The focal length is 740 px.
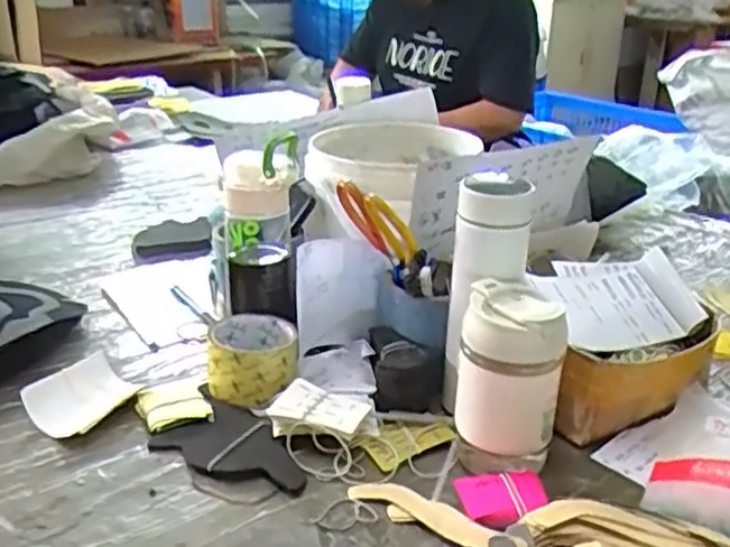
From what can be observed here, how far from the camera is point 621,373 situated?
2.112 feet

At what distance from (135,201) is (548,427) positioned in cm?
89.2

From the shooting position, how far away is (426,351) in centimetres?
71.6

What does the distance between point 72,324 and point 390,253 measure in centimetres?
36.0

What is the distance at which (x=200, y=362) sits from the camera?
0.81m

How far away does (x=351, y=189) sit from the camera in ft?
2.31

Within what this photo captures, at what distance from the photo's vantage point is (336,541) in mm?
557

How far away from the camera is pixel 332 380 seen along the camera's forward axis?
0.74 meters

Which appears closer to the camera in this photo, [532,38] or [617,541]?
[617,541]

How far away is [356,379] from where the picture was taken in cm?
72.8

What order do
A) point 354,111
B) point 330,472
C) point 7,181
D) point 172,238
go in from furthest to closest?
1. point 7,181
2. point 172,238
3. point 354,111
4. point 330,472

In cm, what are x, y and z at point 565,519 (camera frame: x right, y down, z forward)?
(14.9, 18.3, 55.1)

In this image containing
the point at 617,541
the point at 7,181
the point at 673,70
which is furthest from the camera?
the point at 673,70

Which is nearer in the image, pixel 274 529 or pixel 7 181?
pixel 274 529

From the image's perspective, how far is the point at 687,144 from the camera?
1174 millimetres

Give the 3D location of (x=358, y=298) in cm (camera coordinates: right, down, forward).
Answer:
(-0.7, 2.7, 78.4)

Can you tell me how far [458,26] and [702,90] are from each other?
135.4 cm

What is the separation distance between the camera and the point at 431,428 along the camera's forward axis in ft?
2.19

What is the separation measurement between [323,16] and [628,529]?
2573mm

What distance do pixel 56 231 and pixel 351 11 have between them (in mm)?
1958

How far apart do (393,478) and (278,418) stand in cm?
11.4

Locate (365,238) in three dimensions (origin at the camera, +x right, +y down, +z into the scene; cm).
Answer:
(0.0, -3.5, 74.1)
